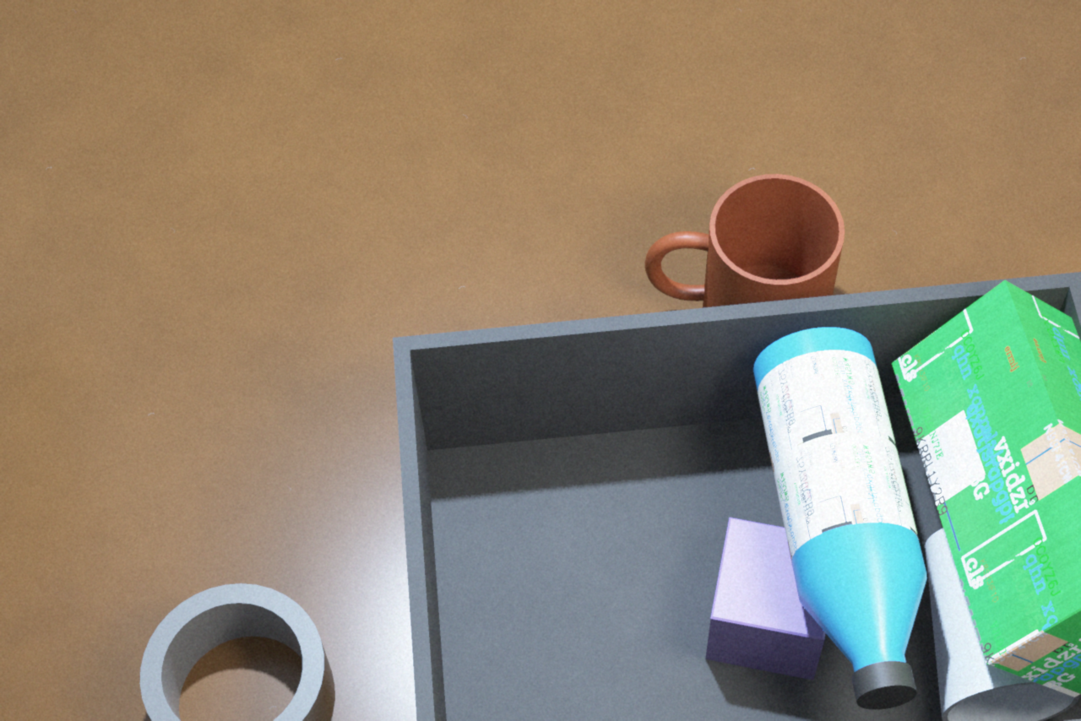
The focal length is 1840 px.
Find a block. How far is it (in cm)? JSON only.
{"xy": [761, 606], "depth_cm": 97.6}
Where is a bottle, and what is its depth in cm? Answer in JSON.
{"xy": [844, 503], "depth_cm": 93.3}
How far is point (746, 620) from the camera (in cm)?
97.3
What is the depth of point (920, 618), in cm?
103.5
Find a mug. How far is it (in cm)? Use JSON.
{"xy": [761, 245], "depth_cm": 113.8}
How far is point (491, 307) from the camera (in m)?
1.152
